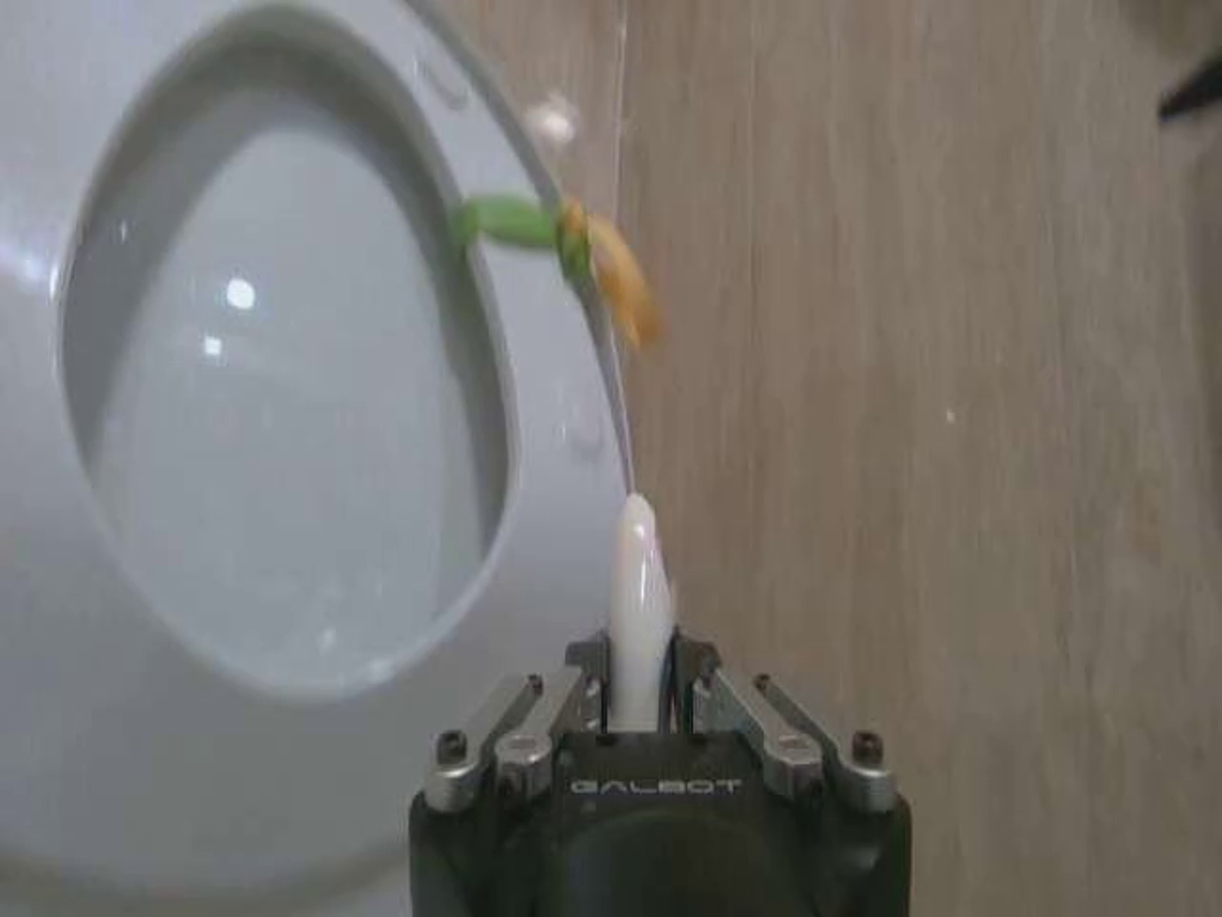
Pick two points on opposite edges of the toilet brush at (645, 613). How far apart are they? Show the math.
Physical size ≈ 2.2 cm
Edge pixels: (610, 613), (674, 613)
Size in pixels = 674 − 610 = 64 px
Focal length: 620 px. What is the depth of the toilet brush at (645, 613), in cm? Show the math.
Depth = focal length × physical size ÷ size in pixels = 620 × 2.2 ÷ 64 = 21.3 cm
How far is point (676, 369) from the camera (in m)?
0.81
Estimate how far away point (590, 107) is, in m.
0.94
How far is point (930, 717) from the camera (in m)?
0.53
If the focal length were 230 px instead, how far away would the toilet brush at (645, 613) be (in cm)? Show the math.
Depth = focal length × physical size ÷ size in pixels = 230 × 2.2 ÷ 64 = 7.9 cm
